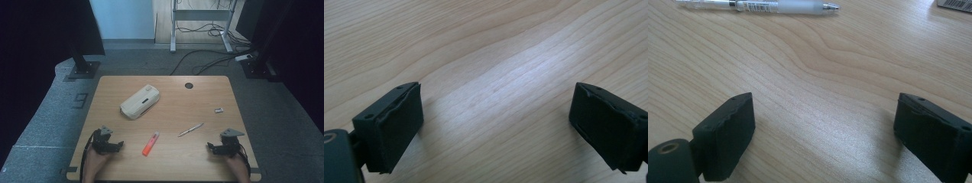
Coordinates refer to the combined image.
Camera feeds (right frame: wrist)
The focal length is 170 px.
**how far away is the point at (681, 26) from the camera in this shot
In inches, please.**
approx. 5.6in

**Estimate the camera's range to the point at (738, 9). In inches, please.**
approx. 5.8in

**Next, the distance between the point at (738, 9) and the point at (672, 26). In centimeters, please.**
approx. 5.8cm

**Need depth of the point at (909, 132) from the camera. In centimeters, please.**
approx. 7.7cm

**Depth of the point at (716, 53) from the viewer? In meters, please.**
approx. 0.128m

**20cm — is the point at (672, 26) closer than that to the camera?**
yes

